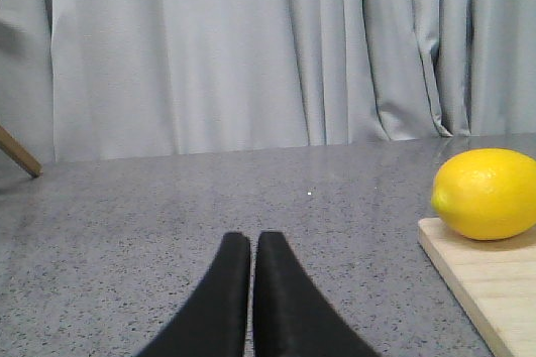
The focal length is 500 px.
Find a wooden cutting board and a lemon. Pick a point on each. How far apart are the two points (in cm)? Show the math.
Wooden cutting board: pixel (514, 284), depth ~ 30.4 cm
Lemon: pixel (492, 192), depth ~ 33.3 cm
Difference in the image plane ~ 5.2 cm
Depth difference = 33.3 - 30.4 = 2.9 cm
Total distance = sqrt(difference in the image plane**2 + depth difference**2) = sqrt(5.2**2 + 2.9**2) = 6.0 cm
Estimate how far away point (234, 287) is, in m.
0.087
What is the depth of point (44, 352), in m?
0.303
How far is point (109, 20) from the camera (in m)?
0.696
